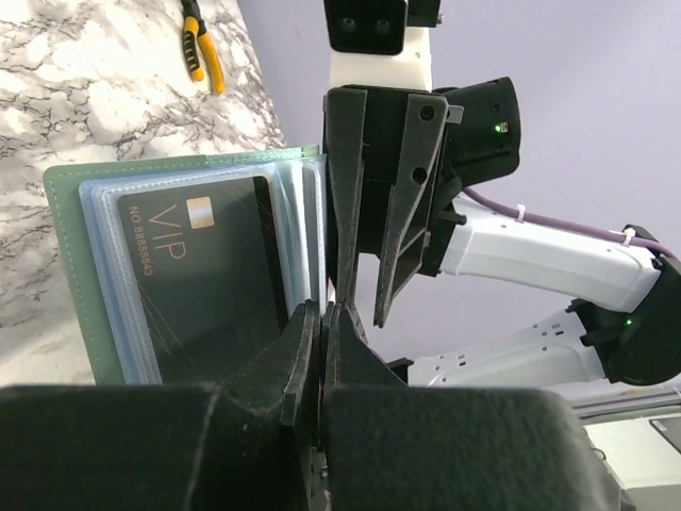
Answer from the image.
### Quick one: depth of the point at 488,306? Measure in mm. Use a full sentence.
In camera coordinates, the point at 488,306 has a depth of 768 mm.

### How far away does the point at 433,69 sit from the point where this was shot? Measure in mm. Use a full sentence.
The point at 433,69 sits 661 mm from the camera.

### Guess how far the point at 477,250 is from the lens. Measure in mm. Use a full sentence.
Looking through the camera, the point at 477,250 is about 352 mm away.

### dist the point at 488,306 to the point at 567,280? Measure in mm. Use a full sentence.
Taking depth into account, the point at 488,306 and the point at 567,280 are 418 mm apart.

### How far away does the point at 508,240 sit from the point where this was shot? Measure in mm. Use a full sentence.
The camera is separated from the point at 508,240 by 347 mm.

### Please report how much more distance separates the camera from the point at 542,346 than from the point at 567,280. Measure in mm. Use a full sentence.
Along the viewing axis, the point at 542,346 lies beyond the point at 567,280 by 60 mm.

